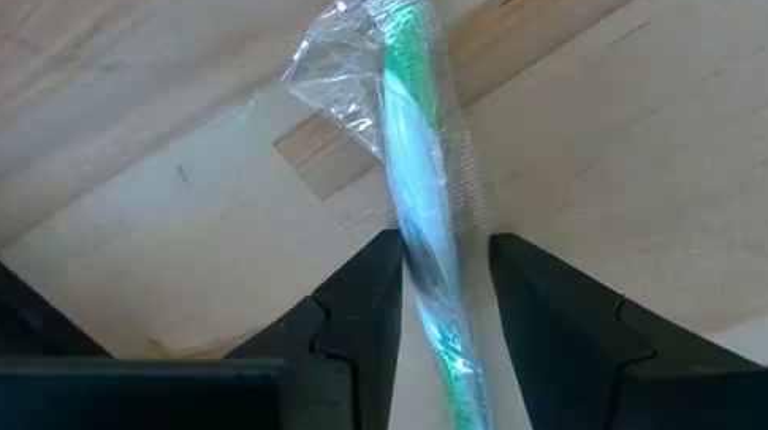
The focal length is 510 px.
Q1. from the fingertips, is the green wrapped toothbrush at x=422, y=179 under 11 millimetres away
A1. No.

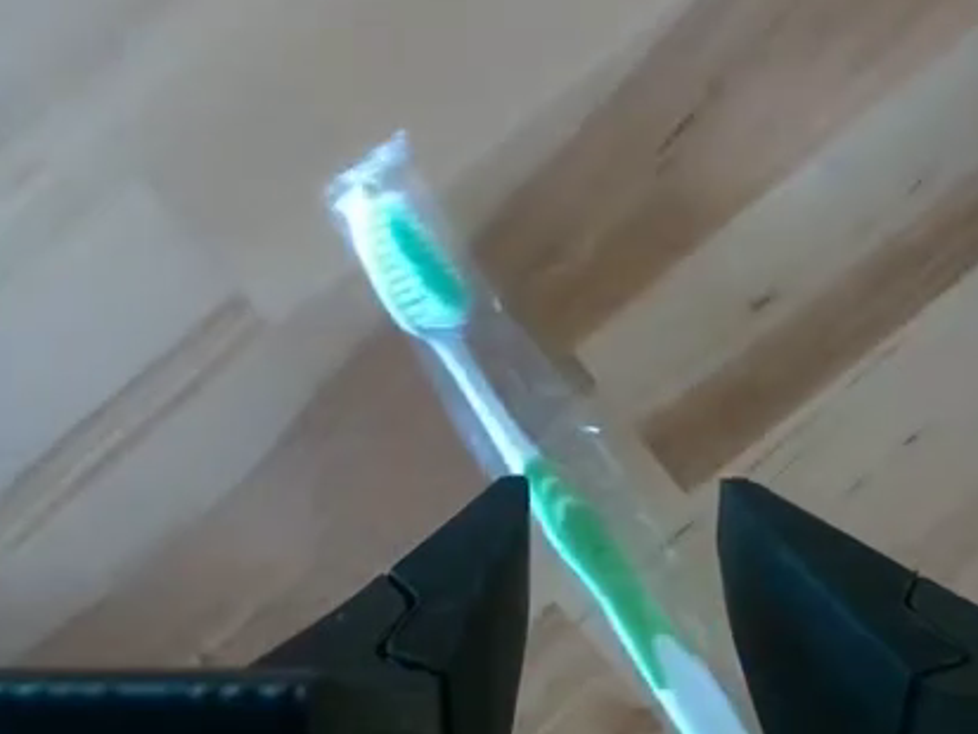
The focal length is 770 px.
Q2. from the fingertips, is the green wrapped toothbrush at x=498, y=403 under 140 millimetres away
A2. Yes.

